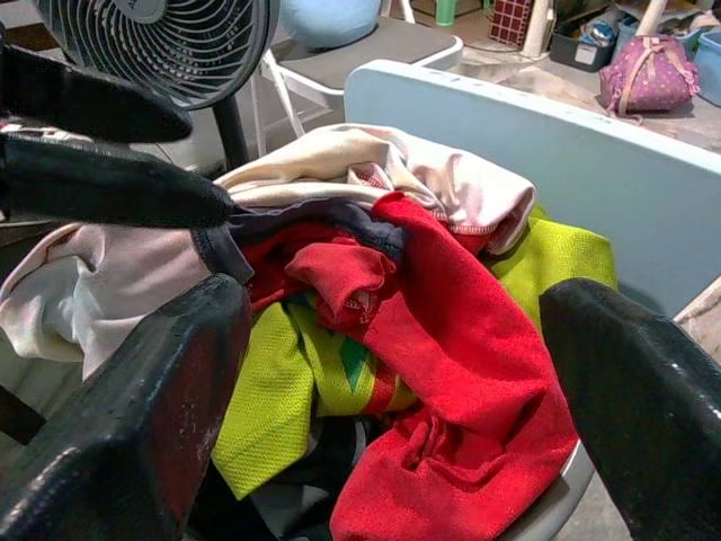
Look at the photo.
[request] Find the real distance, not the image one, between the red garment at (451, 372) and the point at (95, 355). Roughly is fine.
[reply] 8 in.
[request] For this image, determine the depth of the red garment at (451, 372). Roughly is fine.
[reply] 10 in.
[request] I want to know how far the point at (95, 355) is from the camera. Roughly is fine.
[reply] 10 in.
